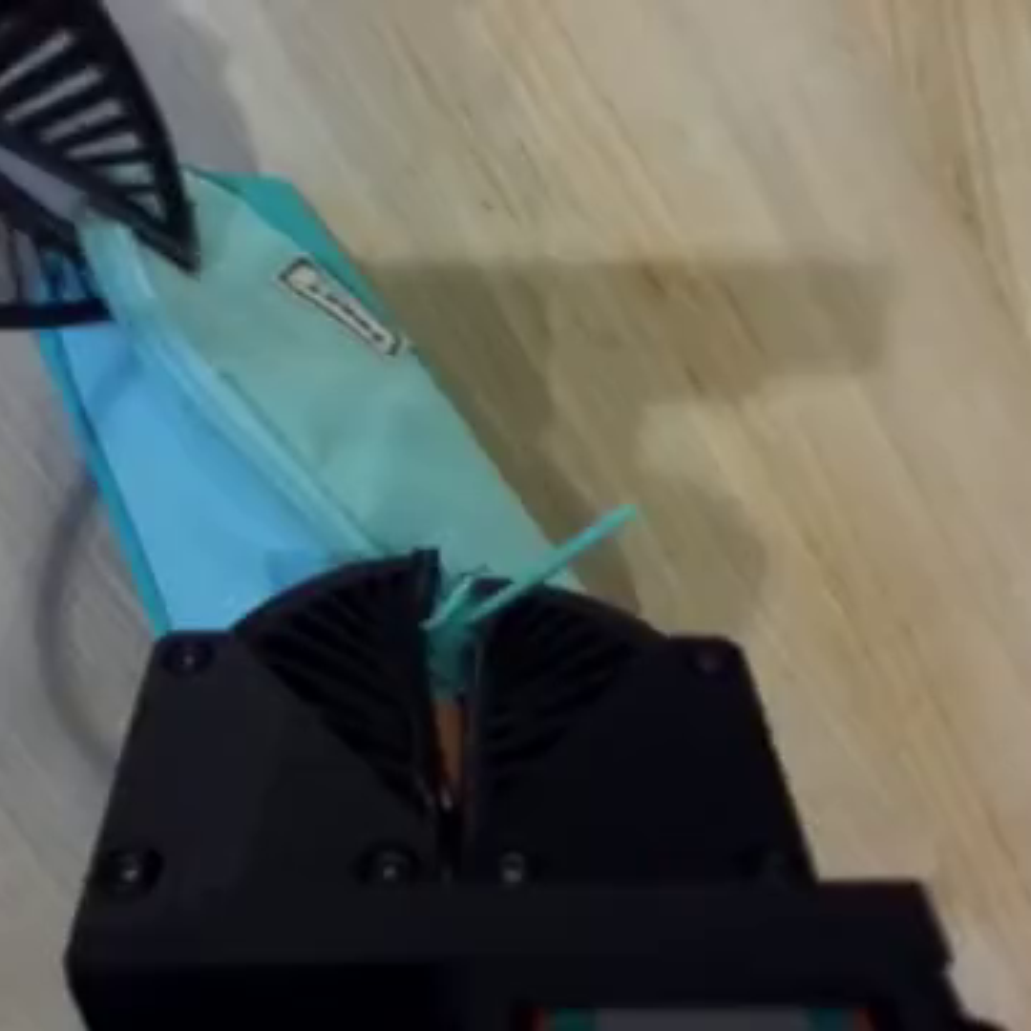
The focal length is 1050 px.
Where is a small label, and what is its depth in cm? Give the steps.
Location: (305, 282)
Endpoints: (289, 267), (399, 349)
Size in pixels = √((399 − 289)² + (349 − 267)²) = 137 px
True size ≈ 2.9 cm
Depth = focal length × true size / size in pixels = 1050 × 2.9 / 137 = 22.2 cm
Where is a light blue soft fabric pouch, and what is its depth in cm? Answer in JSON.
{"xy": [287, 459], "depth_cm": 20.6}
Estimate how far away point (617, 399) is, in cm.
29.1
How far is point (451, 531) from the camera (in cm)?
21.7
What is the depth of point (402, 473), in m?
0.216
